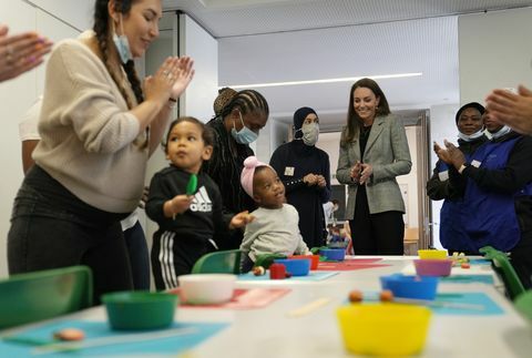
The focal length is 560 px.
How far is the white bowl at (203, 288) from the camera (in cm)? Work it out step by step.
Edges: (178, 287), (234, 286)
Real span ≈ 10.0 cm
Span in pixels = √((234 − 178)² + (287 − 286)²) = 56 px
Distance from the camera = focal length × real span ÷ span in pixels = 560 × 10.0 ÷ 56 = 100.0 cm
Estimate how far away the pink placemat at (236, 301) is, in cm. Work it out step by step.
Edges: (174, 292), (290, 289)
Real span ≈ 22.5 cm
Span in pixels = √((290 − 174)² + (292 − 289)²) = 116 px
Distance from the camera = focal length × real span ÷ span in pixels = 560 × 22.5 ÷ 116 = 108.6 cm
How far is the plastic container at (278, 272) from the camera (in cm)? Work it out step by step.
Edges: (269, 271), (286, 271)
Real span ≈ 4.3 cm
Span in pixels = 286 − 269 = 17 px
Distance from the camera = focal length × real span ÷ span in pixels = 560 × 4.3 ÷ 17 = 141.6 cm
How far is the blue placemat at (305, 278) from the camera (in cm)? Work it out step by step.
Edges: (238, 276), (335, 275)
Real span ≈ 26.1 cm
Span in pixels = √((335 − 238)² + (276 − 275)²) = 97 px
Distance from the camera = focal length × real span ÷ span in pixels = 560 × 26.1 ÷ 97 = 150.7 cm
